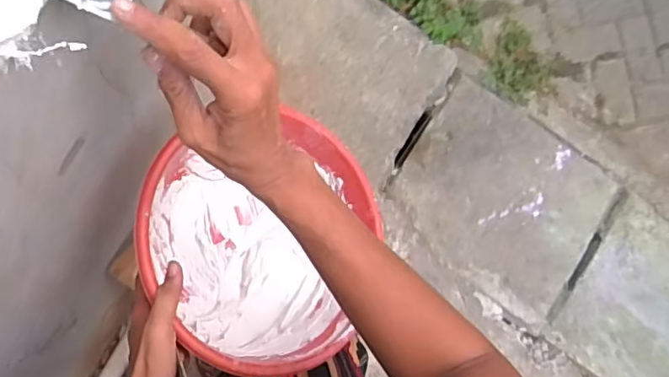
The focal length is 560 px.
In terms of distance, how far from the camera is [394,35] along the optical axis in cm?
149.5

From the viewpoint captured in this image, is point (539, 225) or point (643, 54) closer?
point (539, 225)

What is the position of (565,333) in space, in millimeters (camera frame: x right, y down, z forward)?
(610, 392, 1561)

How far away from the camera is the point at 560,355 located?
153.3cm

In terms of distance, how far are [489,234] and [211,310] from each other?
1.09m

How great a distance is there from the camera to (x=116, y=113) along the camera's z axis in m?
0.44

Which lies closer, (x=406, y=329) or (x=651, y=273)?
(x=406, y=329)

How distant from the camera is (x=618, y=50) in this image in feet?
5.57

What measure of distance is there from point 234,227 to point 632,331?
4.598 feet

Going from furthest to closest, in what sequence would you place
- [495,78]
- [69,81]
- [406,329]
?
[495,78] → [406,329] → [69,81]

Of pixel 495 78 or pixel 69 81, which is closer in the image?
pixel 69 81

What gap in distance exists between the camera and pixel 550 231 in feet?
5.07

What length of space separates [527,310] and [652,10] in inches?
35.41

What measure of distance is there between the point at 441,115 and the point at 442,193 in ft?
0.66

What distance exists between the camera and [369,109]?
1.46m

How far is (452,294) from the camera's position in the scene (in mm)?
1470

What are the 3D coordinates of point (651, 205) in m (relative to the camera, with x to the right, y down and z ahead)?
(0.847, 0.053, 1.639)

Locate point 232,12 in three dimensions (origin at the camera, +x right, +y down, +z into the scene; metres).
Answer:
(-0.057, -0.097, 0.315)

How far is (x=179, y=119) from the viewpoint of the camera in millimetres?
331

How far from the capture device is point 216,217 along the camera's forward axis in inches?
23.19

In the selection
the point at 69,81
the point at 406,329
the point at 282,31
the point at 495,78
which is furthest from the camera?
the point at 495,78

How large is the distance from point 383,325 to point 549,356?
1294mm

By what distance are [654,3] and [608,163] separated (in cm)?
47.0
